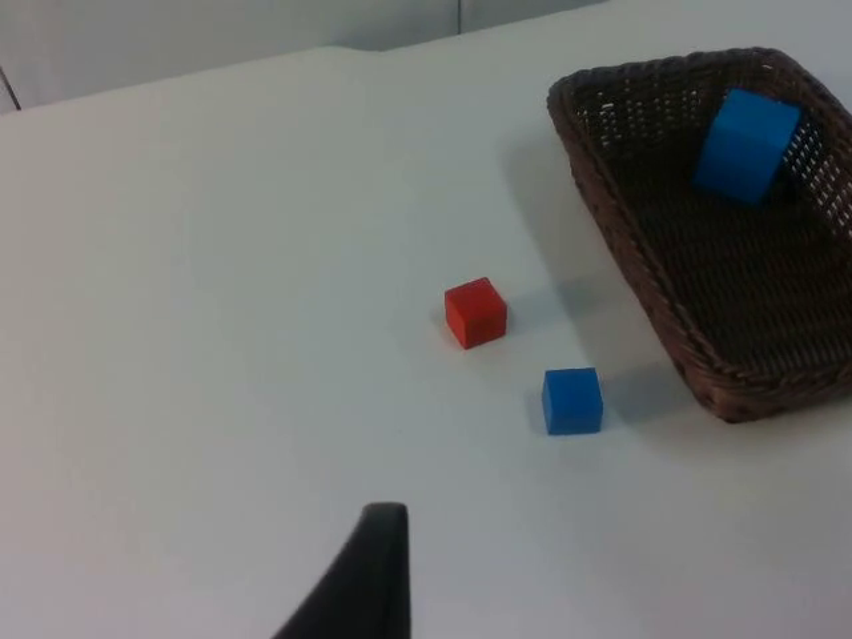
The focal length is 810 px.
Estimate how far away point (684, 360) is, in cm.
44.0
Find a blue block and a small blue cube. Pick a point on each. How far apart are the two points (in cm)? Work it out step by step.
Blue block: at (752, 129), depth ≈ 53.9 cm
Small blue cube: at (573, 400), depth ≈ 45.2 cm
Offset in the image plane ≈ 21.5 cm
Depth offset = 53.9 − 45.2 = 8.7 cm
Distance = √(offset in the image plane² + depth offset²) = √(21.5² + 8.7²) = 23.2 cm
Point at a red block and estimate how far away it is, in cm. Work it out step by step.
Position in the image: (474, 305)
Opposite edges: (465, 283), (486, 341)
Span in the image = √((486 − 465)² + (341 − 283)²) = 62 px
Real span ≈ 3.8 cm
Distance from the camera = focal length × real span / span in the image = 810 × 3.8 / 62 = 49.6 cm
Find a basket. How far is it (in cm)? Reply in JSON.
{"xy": [740, 286], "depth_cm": 52.6}
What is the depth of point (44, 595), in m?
0.412
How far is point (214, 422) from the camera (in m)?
0.480
